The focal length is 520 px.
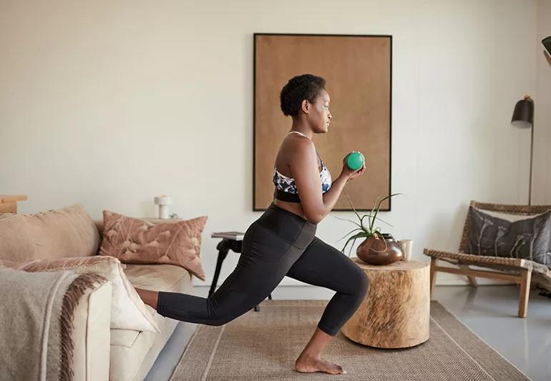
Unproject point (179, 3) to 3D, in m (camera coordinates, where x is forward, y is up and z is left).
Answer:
(4.54, 1.65, 0.85)

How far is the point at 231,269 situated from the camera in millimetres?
4625

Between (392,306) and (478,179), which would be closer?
(392,306)

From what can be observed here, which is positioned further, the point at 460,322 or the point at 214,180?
the point at 214,180

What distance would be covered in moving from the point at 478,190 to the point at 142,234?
3.01m

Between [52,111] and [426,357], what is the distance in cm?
364

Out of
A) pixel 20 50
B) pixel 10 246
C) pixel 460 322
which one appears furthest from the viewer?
pixel 20 50

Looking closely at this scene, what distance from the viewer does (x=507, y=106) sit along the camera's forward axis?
4.69m

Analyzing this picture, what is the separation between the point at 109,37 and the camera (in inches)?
178

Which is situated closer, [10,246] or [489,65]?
[10,246]

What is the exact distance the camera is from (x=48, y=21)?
14.8ft

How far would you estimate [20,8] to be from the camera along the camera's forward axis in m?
4.50

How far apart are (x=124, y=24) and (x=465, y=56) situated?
306 centimetres

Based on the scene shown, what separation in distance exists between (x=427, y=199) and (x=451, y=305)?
43.3 inches

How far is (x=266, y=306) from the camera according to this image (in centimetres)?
389

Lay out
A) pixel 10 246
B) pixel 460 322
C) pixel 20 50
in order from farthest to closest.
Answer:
pixel 20 50 → pixel 460 322 → pixel 10 246

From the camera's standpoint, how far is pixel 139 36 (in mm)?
4527

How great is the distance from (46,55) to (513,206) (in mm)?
4236

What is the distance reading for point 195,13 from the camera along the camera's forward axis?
4543 millimetres

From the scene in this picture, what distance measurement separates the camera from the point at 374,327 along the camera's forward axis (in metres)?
2.89

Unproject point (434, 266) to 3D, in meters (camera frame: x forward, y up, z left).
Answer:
(4.17, -0.61, -1.28)

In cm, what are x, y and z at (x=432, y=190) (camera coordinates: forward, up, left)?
(469, 0, -143)

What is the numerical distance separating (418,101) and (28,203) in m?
3.58
